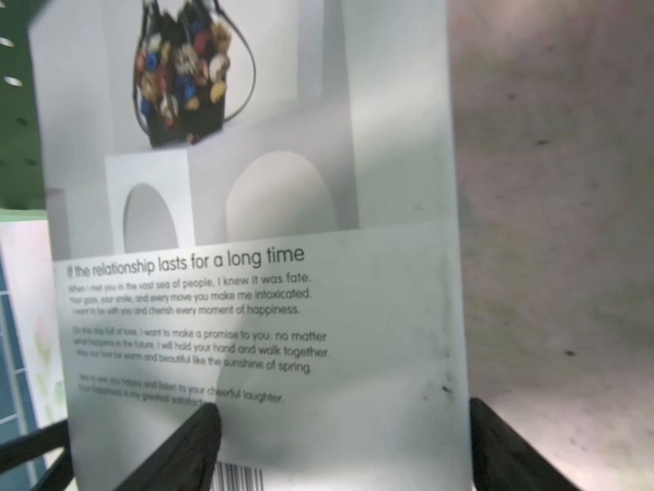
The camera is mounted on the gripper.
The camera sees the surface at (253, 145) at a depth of 0.09 m.
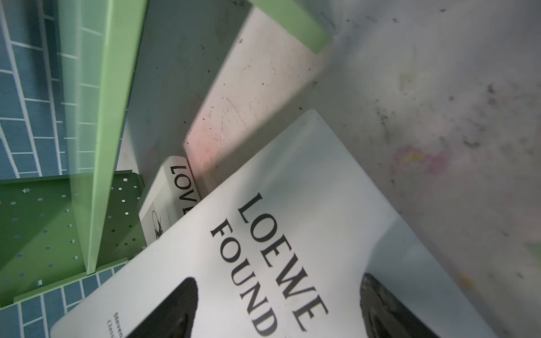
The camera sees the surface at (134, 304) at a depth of 0.15 m.
